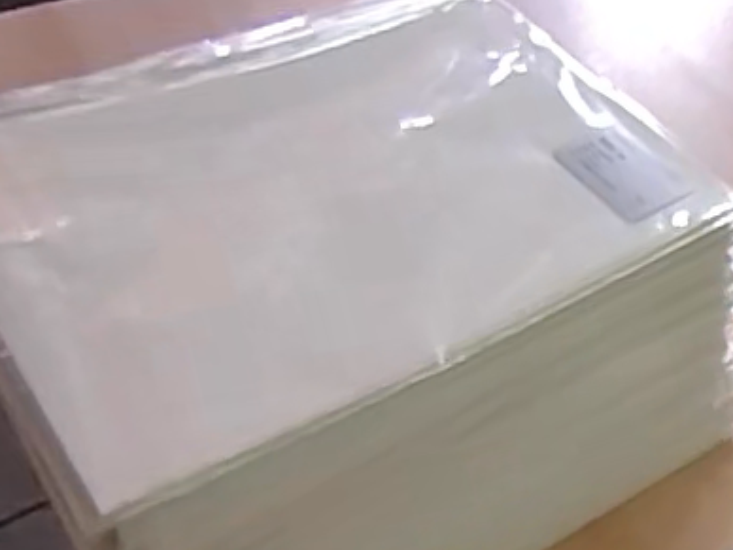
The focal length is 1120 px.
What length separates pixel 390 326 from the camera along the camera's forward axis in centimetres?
44.5

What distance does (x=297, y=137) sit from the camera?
1.713 ft

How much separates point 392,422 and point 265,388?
1.91 inches

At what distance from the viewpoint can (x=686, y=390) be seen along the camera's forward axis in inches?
21.64

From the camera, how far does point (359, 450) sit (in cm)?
44.0

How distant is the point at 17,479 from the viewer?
1.65 meters

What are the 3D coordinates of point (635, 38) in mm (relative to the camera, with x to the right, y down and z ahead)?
(225, -199, 918)

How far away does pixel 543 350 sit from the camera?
46.5 centimetres

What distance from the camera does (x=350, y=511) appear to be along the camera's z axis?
459 mm

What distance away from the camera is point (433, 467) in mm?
470

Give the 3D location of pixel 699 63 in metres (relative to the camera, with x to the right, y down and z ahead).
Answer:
(0.271, -0.175, 0.884)

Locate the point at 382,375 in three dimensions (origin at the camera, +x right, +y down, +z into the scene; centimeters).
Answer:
(0.8, 3.8, 43.2)

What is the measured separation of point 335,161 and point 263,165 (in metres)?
0.03

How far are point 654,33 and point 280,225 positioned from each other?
0.54m

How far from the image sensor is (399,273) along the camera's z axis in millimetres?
462

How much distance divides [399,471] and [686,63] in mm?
554
